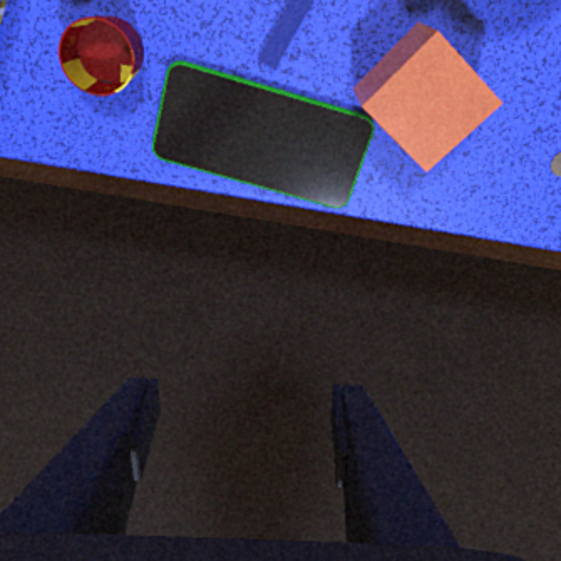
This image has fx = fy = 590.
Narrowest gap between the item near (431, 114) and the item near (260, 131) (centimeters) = 0.5
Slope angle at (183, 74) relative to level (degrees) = 2
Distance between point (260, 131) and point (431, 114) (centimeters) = 12.2
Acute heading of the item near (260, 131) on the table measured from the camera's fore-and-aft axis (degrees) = 76
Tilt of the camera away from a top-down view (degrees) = 29
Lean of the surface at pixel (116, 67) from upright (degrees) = 90
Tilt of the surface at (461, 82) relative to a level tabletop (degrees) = 0
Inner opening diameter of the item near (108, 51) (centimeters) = 4.6
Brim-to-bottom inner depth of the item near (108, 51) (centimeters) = 2.8
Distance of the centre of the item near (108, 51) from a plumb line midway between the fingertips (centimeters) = 11.9
